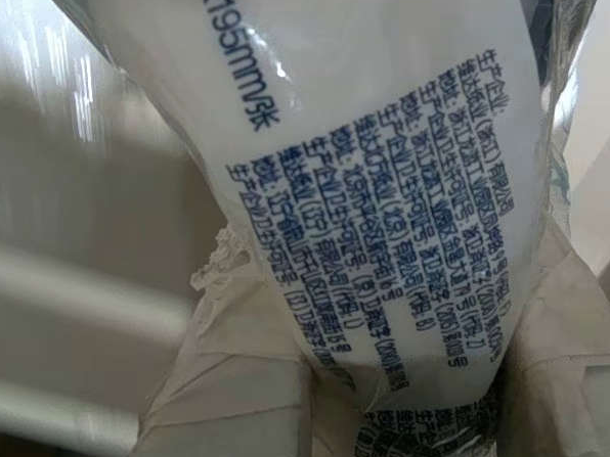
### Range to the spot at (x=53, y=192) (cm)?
32.5

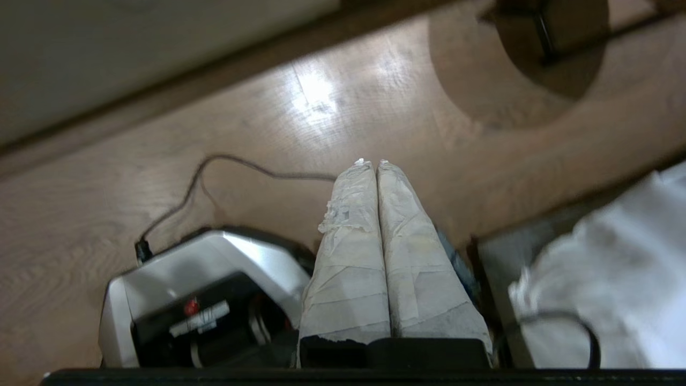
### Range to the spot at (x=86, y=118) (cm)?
87.6

